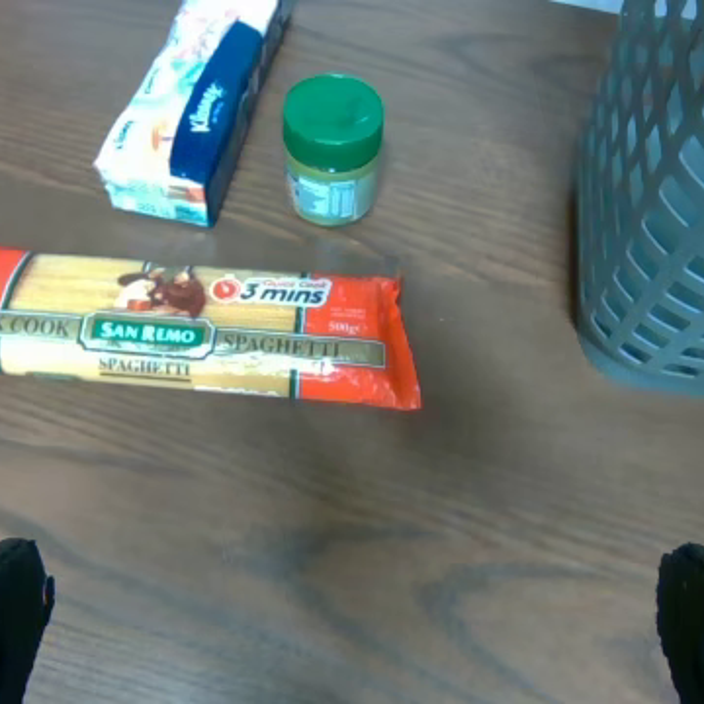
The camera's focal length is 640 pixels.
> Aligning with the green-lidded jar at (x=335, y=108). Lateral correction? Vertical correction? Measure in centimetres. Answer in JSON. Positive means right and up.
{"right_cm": -1.1, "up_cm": 3.4}
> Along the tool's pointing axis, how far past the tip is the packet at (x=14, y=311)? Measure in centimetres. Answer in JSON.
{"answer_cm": 28.3}
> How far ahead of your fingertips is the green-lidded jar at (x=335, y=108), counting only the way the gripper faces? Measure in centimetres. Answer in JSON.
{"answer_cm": 36.0}
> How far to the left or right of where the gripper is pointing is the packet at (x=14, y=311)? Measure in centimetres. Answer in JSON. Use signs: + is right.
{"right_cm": -20.4}
